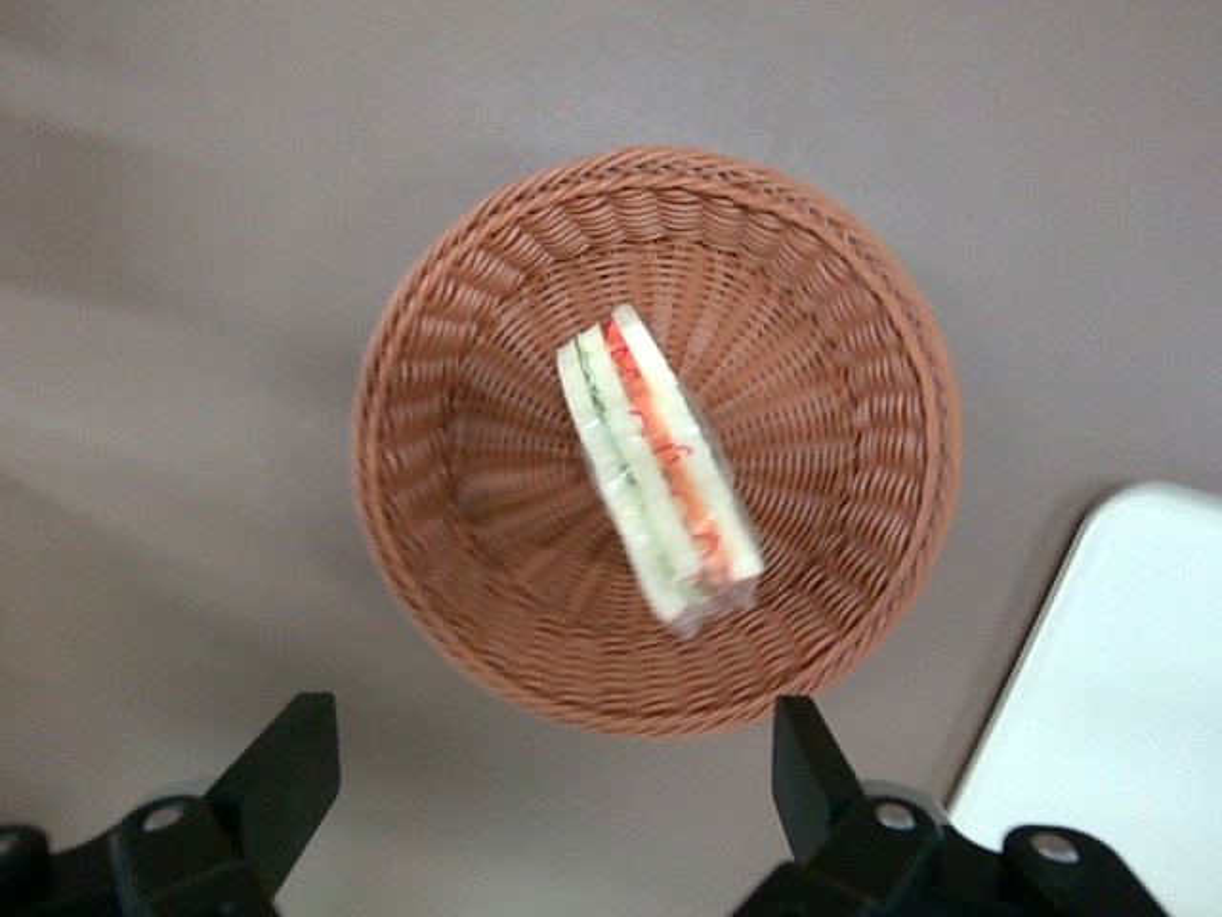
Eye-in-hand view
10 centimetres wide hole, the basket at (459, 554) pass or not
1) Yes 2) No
2) No
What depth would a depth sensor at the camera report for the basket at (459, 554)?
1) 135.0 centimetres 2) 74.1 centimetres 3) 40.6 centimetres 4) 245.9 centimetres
3) 40.6 centimetres
